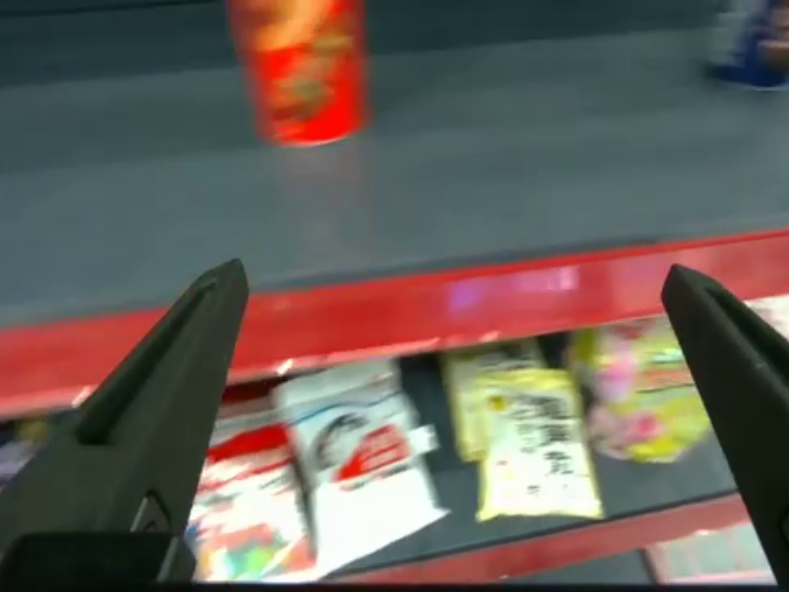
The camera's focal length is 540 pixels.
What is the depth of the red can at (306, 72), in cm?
34.6
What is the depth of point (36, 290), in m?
0.272
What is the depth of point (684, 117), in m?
0.390
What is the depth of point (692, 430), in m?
0.618
